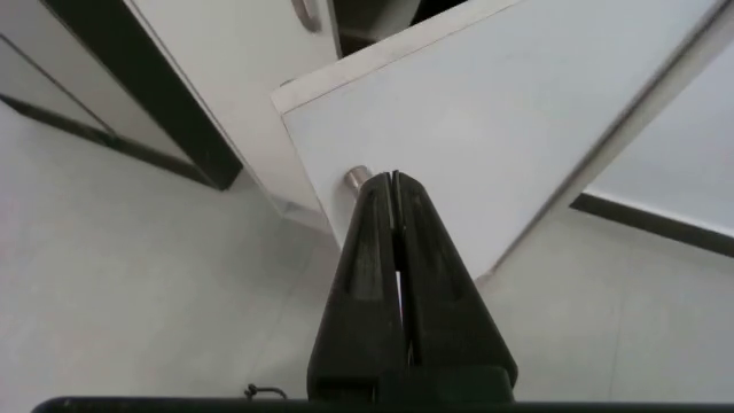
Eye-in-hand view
[request] What is the depth value of the spot at (311,333)?
[reply] 34.4 inches
[request] For the spot at (295,390) and the spot at (296,224), whose distance to the camera is larger?
[reply] the spot at (296,224)
[request] depth from camera for the spot at (671,61)
[reply] 11.3 inches
[request] From the camera, how far is the spot at (317,310)?
[reply] 35.2 inches
[request] What's the straight distance from the spot at (671,61) over to the spot at (295,390)?
[reply] 33.5 inches
[request] how far the spot at (296,224) from the spot at (317,310)
[reply] 9.0 inches
